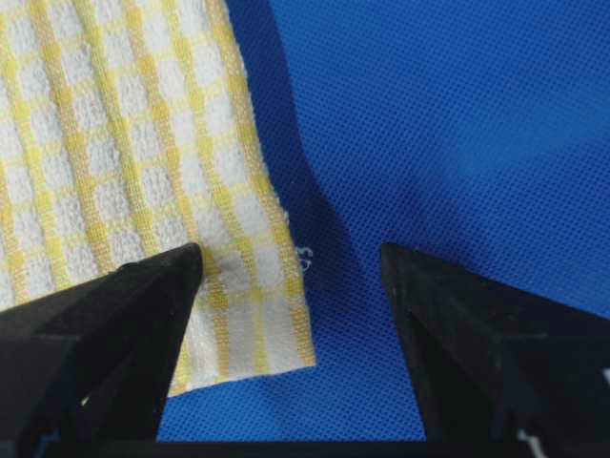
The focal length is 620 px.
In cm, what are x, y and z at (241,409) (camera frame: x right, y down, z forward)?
(-1.7, 4.9, 17.7)

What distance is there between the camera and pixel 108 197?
16.1 centimetres

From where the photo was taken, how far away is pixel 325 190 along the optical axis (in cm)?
17.2

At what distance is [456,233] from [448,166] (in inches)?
0.71

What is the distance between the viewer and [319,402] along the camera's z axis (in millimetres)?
173

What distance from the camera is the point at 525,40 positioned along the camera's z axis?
16.3 cm

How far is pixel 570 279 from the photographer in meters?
0.163

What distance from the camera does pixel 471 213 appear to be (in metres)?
0.166

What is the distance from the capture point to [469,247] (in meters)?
0.166

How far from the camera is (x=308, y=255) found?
6.81 inches

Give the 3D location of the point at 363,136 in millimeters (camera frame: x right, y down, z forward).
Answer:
(17, -28, 170)

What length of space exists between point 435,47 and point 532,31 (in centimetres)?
2.5

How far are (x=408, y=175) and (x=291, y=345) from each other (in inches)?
2.19

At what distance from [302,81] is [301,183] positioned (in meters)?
0.028

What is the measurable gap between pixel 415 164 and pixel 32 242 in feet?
0.342

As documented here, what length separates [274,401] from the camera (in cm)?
17.5

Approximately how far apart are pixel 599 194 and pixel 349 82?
0.072 meters

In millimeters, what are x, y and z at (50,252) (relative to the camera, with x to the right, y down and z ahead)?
(-66, 4, 163)
